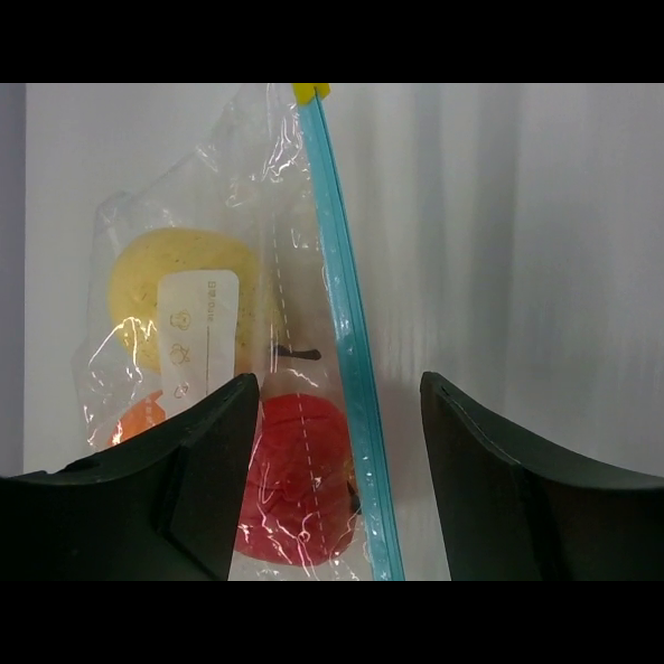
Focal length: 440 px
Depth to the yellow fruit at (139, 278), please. About 7.6 in
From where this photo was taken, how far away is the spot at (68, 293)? About 15.9 in
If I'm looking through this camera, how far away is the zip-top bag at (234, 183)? About 10.1 in
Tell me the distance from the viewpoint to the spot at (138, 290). About 7.6 in
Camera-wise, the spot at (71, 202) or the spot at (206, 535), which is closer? The spot at (206, 535)
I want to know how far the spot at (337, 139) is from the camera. About 8.2 in
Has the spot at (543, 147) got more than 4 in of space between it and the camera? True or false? True
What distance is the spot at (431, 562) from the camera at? About 7.1 in
